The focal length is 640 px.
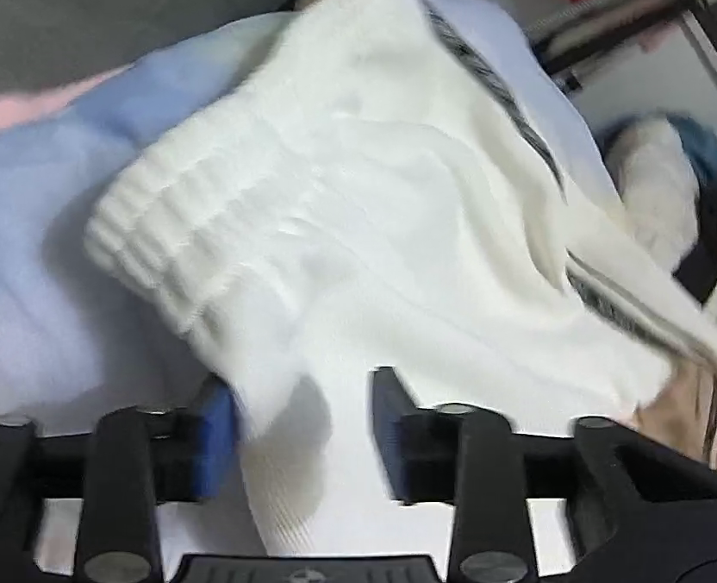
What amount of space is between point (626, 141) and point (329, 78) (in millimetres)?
1366

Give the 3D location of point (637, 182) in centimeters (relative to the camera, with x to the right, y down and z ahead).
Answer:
(64.7, -23.8, 136.9)

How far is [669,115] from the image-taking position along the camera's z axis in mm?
1643

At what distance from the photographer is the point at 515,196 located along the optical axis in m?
0.514

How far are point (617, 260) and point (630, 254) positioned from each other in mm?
20

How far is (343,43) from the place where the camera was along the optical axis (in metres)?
0.376

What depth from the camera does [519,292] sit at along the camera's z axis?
48.1 centimetres

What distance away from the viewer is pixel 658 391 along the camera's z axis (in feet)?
2.028

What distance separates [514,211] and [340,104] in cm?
19.5

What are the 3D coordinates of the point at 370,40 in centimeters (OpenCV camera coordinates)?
(1.0, -16.3, 39.6)

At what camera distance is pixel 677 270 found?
136.5 centimetres

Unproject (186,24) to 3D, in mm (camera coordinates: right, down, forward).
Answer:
(-422, -656, 1450)

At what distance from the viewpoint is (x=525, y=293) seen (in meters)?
0.486

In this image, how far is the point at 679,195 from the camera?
56.52 inches

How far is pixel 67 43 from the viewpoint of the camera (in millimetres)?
1157

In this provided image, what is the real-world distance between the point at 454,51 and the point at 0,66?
3.131 ft
